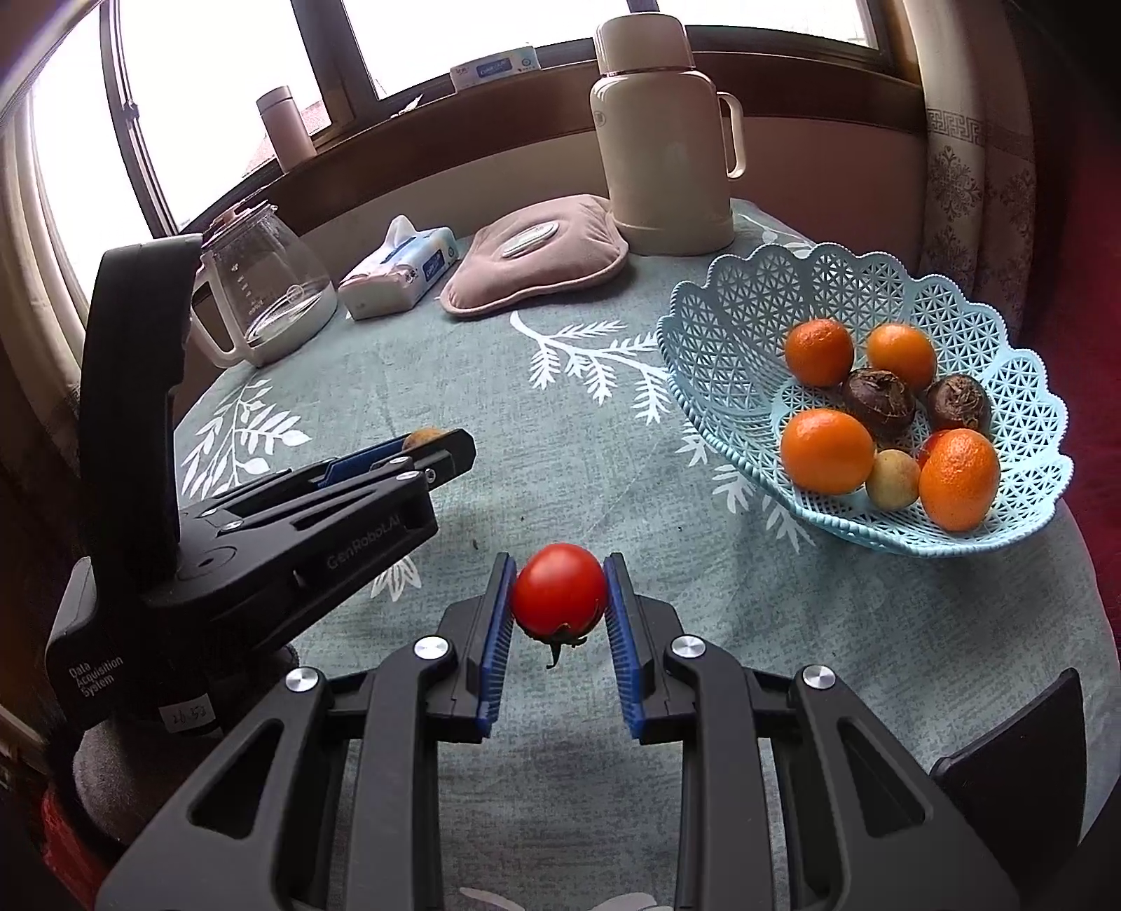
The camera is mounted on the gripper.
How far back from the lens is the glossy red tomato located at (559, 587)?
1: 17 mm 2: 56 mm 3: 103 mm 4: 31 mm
3
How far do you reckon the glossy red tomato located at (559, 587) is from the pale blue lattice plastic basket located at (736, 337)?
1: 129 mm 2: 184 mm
2
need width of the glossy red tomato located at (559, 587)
26 mm
